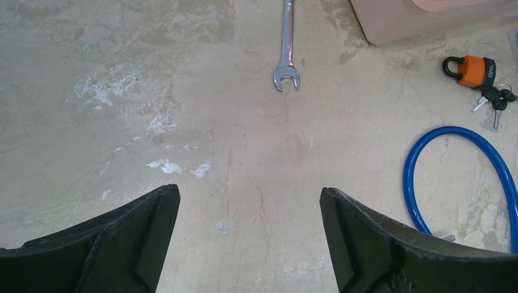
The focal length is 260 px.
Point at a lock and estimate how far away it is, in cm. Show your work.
Location: (475, 73)
Opposite edges: (442, 68), (495, 75)
Span in pixels = √((495 - 442)² + (75 - 68)²) = 53 px
Actual span ≈ 7.3 cm
Distance from the camera = focal length × actual span / span in pixels = 260 × 7.3 / 53 = 35.8 cm
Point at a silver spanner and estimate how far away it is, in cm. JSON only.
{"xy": [286, 71], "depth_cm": 34.1}
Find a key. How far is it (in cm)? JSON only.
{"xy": [492, 94], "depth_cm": 39.0}
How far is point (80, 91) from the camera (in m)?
0.297
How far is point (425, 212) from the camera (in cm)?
35.3
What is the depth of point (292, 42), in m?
0.350
